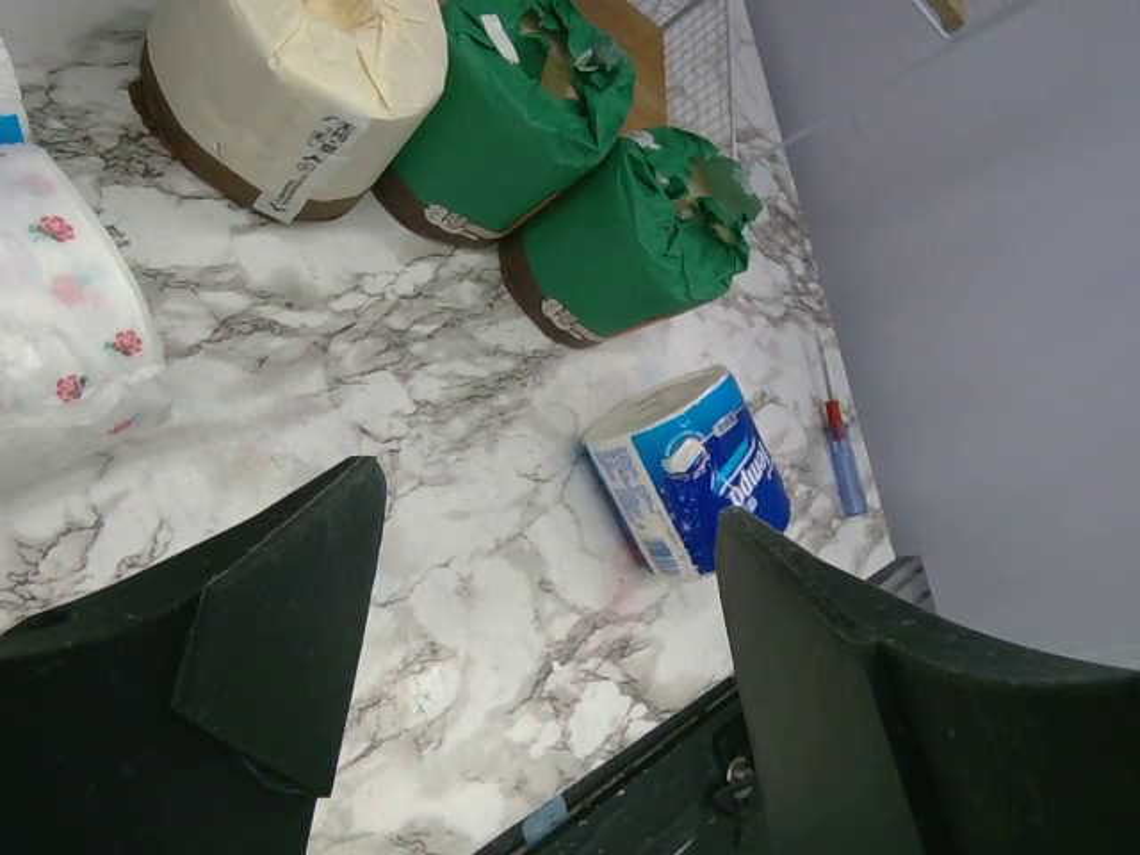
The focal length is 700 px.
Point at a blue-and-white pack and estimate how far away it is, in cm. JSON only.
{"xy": [686, 474], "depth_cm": 42.7}
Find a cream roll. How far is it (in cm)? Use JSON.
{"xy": [294, 81], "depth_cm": 28.1}
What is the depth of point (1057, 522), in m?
0.68
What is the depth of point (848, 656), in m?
0.08
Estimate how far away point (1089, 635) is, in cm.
68.0
